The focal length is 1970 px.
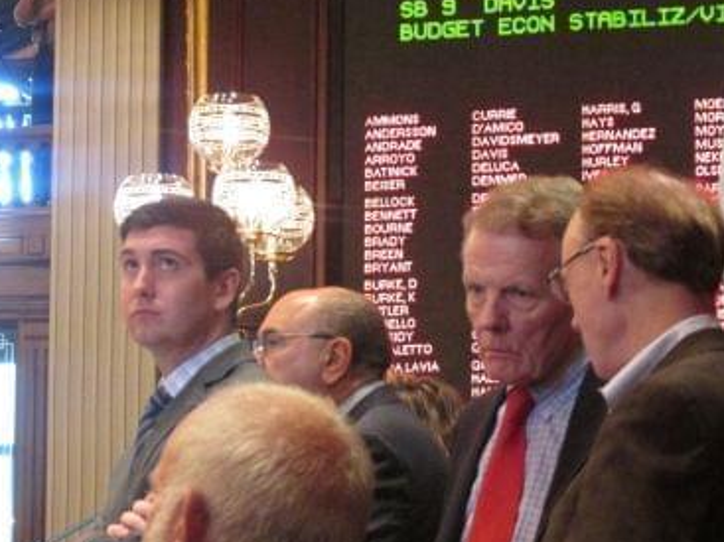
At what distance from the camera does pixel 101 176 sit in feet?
23.9

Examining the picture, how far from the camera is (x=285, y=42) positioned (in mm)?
6967

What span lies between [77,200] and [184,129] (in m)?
0.49

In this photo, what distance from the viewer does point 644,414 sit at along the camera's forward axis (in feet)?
7.09

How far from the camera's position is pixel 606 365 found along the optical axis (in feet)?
7.74

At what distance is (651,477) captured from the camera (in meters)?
2.14

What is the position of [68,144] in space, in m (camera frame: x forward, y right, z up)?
(7.35, -1.09, 0.47)

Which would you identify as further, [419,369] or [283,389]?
[419,369]

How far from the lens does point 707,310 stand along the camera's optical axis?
7.72ft

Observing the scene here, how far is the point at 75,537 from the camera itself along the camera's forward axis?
7.17 meters

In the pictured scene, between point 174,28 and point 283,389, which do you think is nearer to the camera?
point 283,389

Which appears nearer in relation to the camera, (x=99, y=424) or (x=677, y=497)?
(x=677, y=497)

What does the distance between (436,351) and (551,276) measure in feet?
12.3

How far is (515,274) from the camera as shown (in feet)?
9.00

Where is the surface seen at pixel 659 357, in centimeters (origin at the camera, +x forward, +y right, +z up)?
(232, 35, -10)

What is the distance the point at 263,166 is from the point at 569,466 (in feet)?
13.8

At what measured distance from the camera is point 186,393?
3255 millimetres

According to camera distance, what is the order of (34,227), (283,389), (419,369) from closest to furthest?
1. (283,389)
2. (419,369)
3. (34,227)

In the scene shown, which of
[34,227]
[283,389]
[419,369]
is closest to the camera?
[283,389]

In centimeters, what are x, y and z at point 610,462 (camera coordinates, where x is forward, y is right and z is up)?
(217, 27, -21)

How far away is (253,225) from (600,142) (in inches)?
46.1

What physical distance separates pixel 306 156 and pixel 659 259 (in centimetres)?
449

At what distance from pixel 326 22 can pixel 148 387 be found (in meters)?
1.47
